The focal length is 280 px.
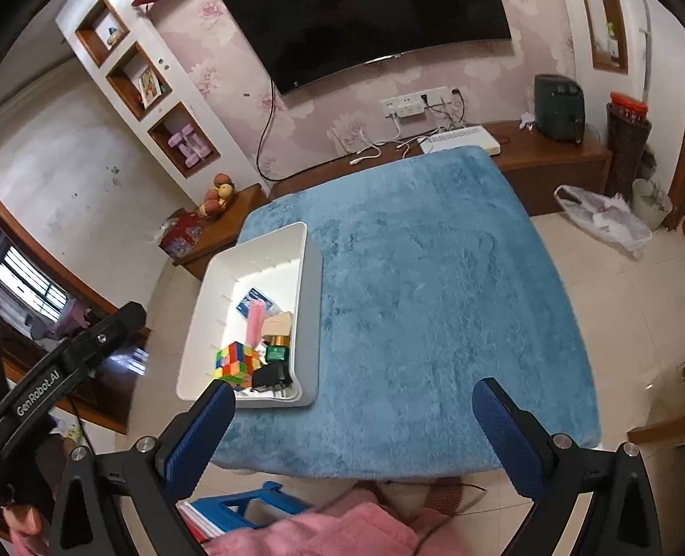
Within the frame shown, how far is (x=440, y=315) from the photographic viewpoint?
39.4 centimetres

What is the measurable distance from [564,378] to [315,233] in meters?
0.540

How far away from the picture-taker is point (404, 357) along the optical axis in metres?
0.379

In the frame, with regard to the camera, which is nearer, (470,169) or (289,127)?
(470,169)

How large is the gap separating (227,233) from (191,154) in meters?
0.600

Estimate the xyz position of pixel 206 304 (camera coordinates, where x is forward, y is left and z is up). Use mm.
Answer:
(530, 277, -49)

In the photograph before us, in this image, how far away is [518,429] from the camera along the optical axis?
66 mm

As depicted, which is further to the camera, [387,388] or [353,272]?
[353,272]

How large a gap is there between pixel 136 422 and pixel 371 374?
2.115 m

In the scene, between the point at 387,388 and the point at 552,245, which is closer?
the point at 387,388

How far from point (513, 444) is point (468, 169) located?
60.8 cm

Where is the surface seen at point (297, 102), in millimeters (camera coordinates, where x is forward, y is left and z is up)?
(1184, 225, 857)

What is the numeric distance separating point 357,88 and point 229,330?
1185mm

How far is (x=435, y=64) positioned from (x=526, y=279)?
116.8cm

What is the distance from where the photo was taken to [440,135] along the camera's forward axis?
1.167 m

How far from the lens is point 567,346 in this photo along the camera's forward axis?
0.920ft

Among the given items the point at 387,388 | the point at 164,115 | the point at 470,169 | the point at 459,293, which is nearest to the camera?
the point at 387,388

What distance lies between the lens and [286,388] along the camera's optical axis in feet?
1.213

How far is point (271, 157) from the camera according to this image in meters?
1.444

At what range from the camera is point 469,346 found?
349 mm

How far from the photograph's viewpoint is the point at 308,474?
0.326 metres

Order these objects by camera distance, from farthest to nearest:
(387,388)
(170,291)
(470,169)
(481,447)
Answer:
(170,291)
(470,169)
(387,388)
(481,447)

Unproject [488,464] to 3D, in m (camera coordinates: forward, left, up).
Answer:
(0.248, -0.170, -0.217)
